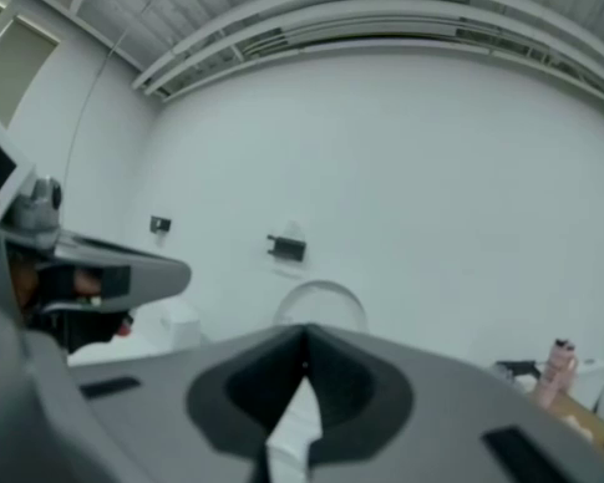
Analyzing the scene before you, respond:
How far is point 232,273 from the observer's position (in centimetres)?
104.7

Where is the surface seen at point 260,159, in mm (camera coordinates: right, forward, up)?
(-255, 1079, 502)

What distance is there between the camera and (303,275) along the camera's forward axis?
898 mm

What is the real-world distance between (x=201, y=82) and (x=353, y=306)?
2368 mm

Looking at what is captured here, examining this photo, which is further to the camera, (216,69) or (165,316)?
(216,69)

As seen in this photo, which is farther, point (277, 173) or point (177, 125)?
point (177, 125)

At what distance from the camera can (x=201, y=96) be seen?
152.3 centimetres

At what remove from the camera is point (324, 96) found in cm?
98.6

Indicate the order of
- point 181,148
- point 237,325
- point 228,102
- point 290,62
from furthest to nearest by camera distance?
point 181,148 > point 228,102 > point 290,62 > point 237,325

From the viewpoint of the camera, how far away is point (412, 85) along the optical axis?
0.799 metres

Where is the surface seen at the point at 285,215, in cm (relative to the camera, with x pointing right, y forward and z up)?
(-8.5, 96.9, 13.4)

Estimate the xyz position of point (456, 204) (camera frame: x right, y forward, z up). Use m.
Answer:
(0.693, 0.686, 0.160)

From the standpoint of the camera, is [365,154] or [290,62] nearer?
[365,154]

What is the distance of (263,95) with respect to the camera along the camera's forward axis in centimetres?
117.0

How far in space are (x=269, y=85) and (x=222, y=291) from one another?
5.003 ft

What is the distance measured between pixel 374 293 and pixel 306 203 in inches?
21.14

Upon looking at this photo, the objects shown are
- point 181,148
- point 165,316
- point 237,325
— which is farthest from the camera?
point 181,148

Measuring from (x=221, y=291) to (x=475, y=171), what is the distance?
1.513 meters

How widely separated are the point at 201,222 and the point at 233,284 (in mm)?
510

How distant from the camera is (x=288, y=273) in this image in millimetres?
926

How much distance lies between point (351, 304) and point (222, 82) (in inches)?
86.09

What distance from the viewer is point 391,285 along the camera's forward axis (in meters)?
0.752

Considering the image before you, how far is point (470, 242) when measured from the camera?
649mm
